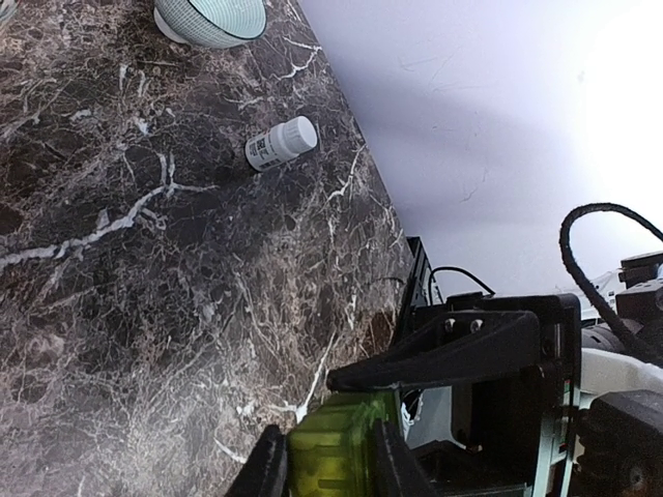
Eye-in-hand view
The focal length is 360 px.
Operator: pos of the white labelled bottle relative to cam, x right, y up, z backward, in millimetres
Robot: (-25, 90, -280)
